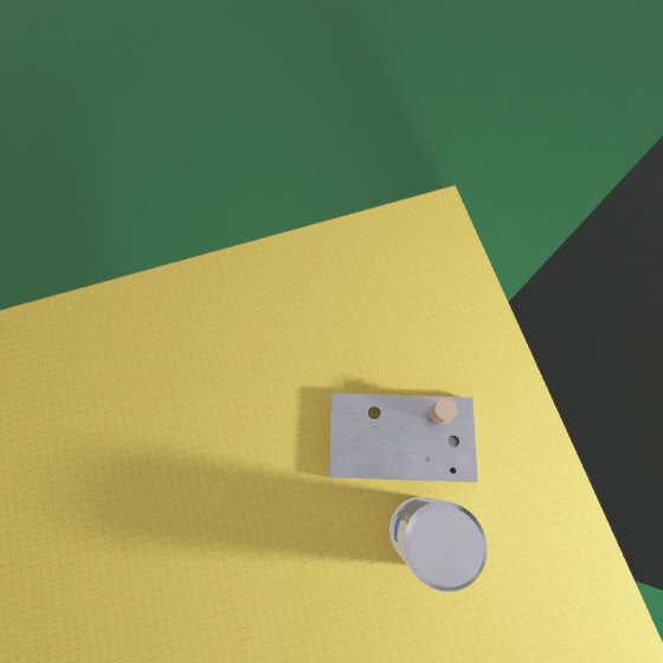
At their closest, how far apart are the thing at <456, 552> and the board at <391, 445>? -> 16 millimetres
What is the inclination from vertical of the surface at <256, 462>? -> 90 deg
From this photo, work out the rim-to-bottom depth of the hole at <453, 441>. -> 14 millimetres
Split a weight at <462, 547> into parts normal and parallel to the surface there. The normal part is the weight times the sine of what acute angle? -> 90 deg
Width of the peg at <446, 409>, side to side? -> 23 millimetres
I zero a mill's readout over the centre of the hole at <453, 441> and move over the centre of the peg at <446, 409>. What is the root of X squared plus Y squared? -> 32 millimetres
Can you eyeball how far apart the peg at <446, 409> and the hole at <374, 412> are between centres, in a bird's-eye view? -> 71 millimetres
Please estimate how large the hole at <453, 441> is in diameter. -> 12 millimetres
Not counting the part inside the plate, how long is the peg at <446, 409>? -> 31 millimetres
